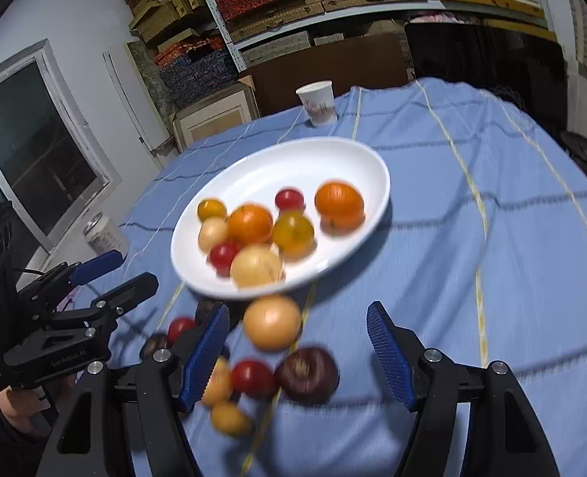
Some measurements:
Measured from the camera, is point (209, 350) farther than the dark plum at (307, 375)? Reply YES or NO. NO
Measured from the camera, is point (200, 255) farther than point (308, 355)? Reply YES or NO. YES
Measured from the camera, is point (293, 216) farther than point (471, 342)? Reply YES or NO. YES
Measured from the camera, is point (426, 73) farther than point (336, 454)? Reply YES or NO. YES
